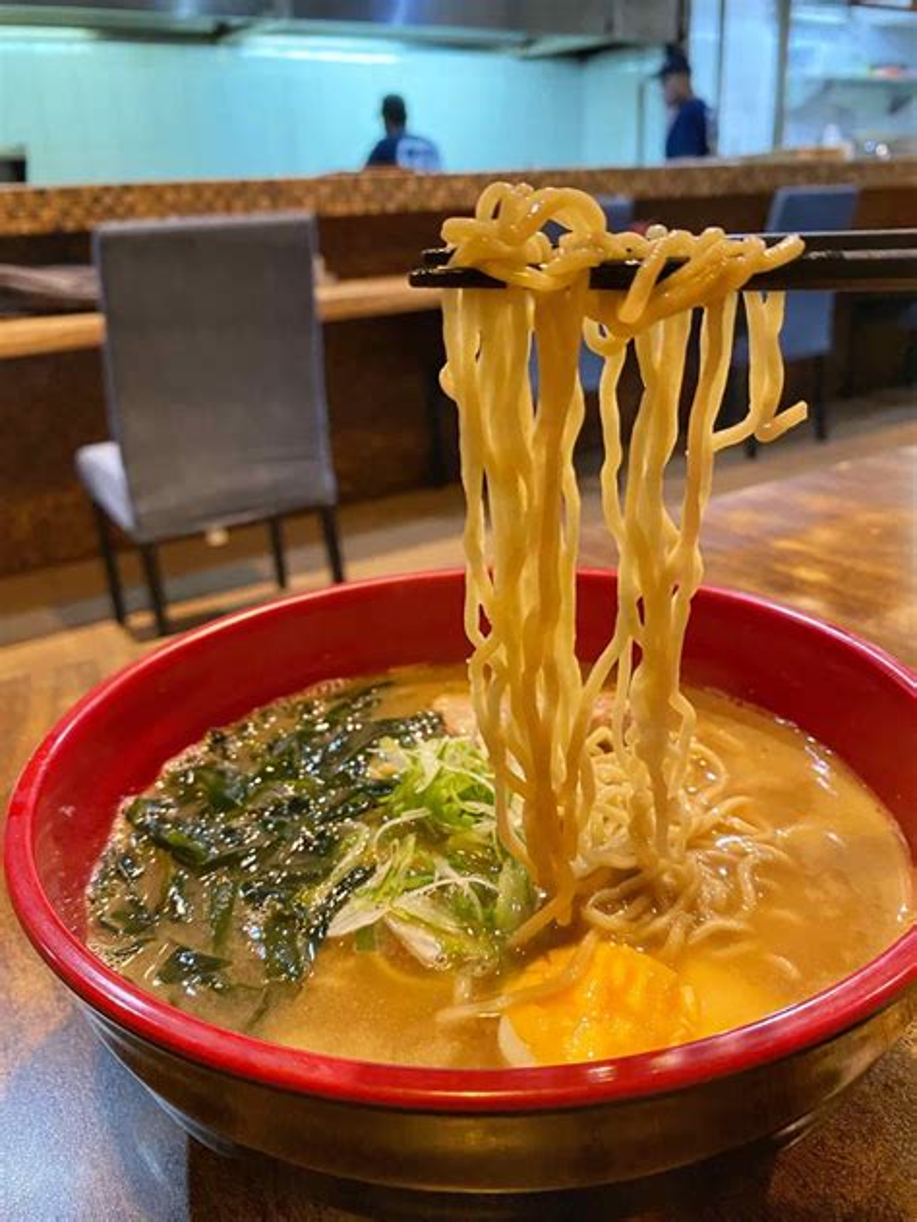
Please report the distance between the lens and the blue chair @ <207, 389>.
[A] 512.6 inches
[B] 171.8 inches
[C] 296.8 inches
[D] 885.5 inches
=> [B]
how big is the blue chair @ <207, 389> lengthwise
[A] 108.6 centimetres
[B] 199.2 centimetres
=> [A]
